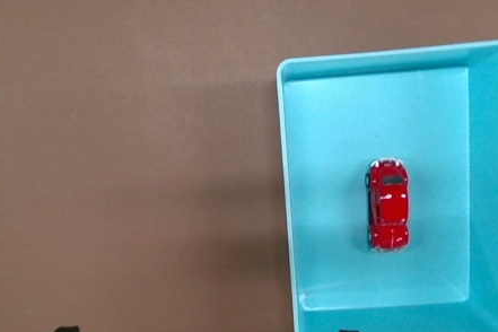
Please provide the camera-relative position of the toy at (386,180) as an (x, y, z) triple in mm, using the convention x forward, y right, z up. (506, 168, 3)
